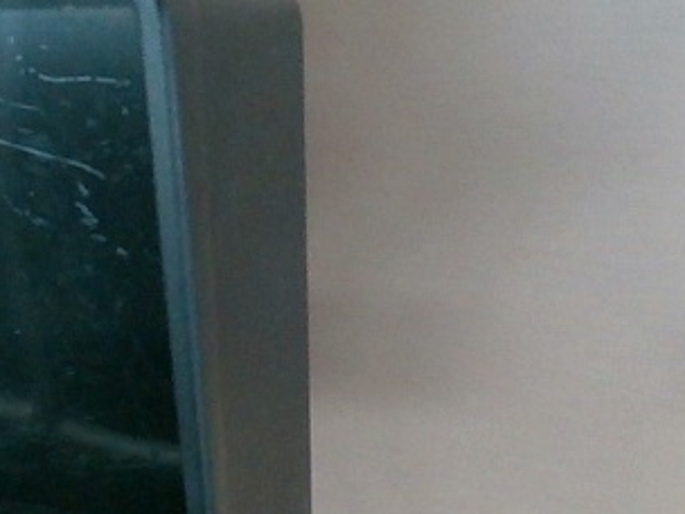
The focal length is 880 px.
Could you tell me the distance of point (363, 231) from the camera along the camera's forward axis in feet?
0.92

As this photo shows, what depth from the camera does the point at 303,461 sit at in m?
0.19

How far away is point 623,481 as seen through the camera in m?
0.30

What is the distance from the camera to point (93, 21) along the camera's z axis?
186 mm

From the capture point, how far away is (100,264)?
8.15 inches

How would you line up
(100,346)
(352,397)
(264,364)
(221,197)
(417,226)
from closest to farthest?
(221,197) < (264,364) < (100,346) < (417,226) < (352,397)

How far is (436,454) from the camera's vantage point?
0.31 meters

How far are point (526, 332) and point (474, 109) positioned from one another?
74mm

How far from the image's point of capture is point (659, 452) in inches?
11.50

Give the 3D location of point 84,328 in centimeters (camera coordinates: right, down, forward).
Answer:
(-6.4, 1.8, 21.3)

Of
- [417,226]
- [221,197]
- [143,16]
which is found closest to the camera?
[143,16]

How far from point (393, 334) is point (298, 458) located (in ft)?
0.37

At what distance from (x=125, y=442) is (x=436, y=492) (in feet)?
0.43

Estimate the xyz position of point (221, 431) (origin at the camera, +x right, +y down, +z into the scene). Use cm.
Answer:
(-1.7, 2.5, 12.4)

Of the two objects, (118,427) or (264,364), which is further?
(118,427)

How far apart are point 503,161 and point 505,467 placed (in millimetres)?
109

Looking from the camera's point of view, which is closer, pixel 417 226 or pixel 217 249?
pixel 217 249

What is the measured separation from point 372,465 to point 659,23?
0.17 meters

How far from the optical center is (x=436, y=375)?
0.969 ft

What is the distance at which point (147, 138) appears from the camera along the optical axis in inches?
7.63

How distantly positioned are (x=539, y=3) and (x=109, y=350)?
0.494ft

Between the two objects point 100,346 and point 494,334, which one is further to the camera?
point 494,334

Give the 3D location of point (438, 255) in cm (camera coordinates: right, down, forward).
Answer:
(3.0, 0.0, 28.0)
